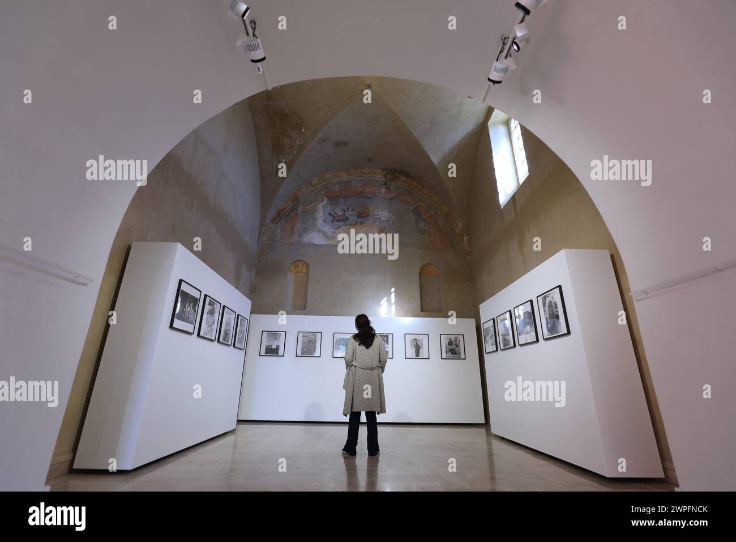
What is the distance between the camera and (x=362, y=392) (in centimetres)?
542

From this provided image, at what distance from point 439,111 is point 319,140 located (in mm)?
4101

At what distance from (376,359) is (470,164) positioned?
9.30m

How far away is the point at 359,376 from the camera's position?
551 cm

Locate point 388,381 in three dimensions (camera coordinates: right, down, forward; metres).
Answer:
(0.63, 3.34, 10.79)

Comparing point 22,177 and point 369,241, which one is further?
point 369,241

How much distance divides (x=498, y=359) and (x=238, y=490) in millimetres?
6427

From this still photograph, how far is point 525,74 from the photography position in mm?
3352

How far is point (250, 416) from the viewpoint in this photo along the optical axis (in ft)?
34.0

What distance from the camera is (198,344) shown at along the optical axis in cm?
616

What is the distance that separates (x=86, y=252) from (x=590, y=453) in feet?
19.7

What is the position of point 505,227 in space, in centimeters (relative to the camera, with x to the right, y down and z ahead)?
(381, -120, 988)

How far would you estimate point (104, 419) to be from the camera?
4422 millimetres

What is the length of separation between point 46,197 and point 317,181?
11.8 m

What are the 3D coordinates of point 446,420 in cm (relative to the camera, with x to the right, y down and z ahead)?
(231, 440, 1048)

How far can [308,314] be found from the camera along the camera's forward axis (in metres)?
12.4

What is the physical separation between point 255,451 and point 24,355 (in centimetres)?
378

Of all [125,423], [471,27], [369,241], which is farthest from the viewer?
[369,241]

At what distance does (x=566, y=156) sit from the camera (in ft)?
12.1

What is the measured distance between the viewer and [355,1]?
2.95 meters
